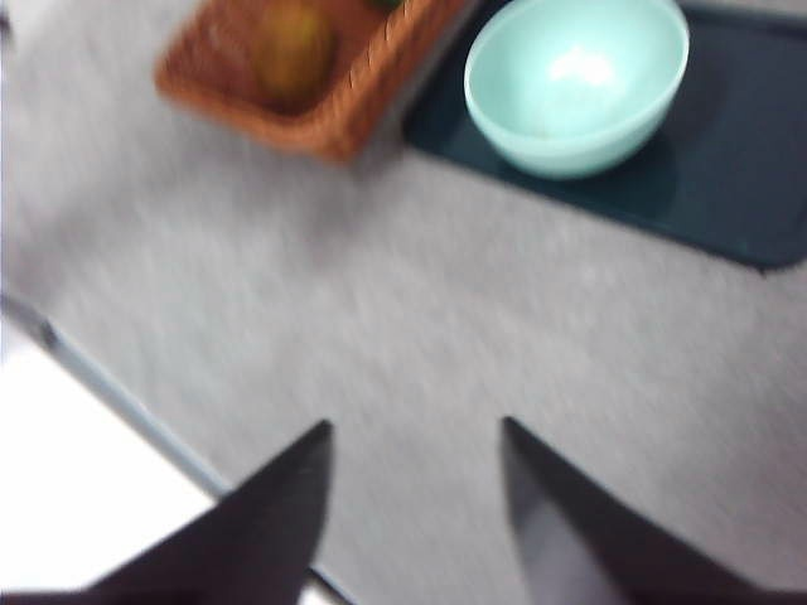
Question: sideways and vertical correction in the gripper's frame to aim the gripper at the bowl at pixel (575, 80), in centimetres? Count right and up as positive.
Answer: (10.5, 7.2)

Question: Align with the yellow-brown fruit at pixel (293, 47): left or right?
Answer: left

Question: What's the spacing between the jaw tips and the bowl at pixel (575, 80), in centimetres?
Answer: 31.9

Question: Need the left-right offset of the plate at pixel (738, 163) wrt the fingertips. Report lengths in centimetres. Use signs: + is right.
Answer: 18.1

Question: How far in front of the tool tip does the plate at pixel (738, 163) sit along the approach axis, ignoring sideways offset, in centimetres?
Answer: 22.2

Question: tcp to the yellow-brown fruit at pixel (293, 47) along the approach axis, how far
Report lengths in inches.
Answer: 13.6

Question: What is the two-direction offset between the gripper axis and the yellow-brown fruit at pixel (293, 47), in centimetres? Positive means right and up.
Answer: (-8.7, 9.4)

